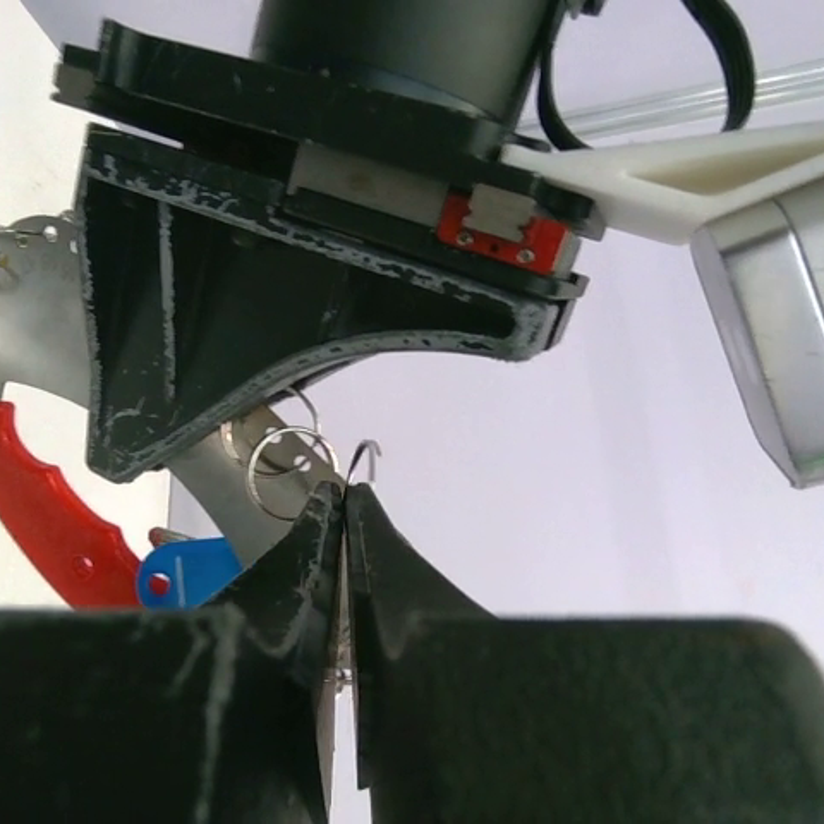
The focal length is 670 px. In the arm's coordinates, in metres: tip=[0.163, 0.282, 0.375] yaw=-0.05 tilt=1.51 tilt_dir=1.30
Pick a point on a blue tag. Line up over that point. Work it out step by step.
Blue tag: at (198, 567)
Where the gripper would land: left of the picture
Gap right in the picture ≈ 0.025 m
Gap up in the picture ≈ -0.008 m
Picture right, in the arm's axes = (cos(yaw), sin(yaw)) = (cos(-0.05), sin(-0.05)) = (0.999, -0.050)
Picture up, in the arm's axes = (-sin(yaw), cos(yaw)) = (0.050, 0.999)
Move = gap right · picture right + gap up · picture up = 0.025 · (0.999, -0.050) + (-0.008) · (0.050, 0.999) = (0.025, -0.009) m
Goal = tip + move = (0.163, 0.282) + (0.025, -0.009) = (0.188, 0.273) m
Distance to move = √(0.025² + (-0.009)²) = 0.027 m
Lined up to begin with (within 0.02 m)? 0.027 ≥ 0.02, so no
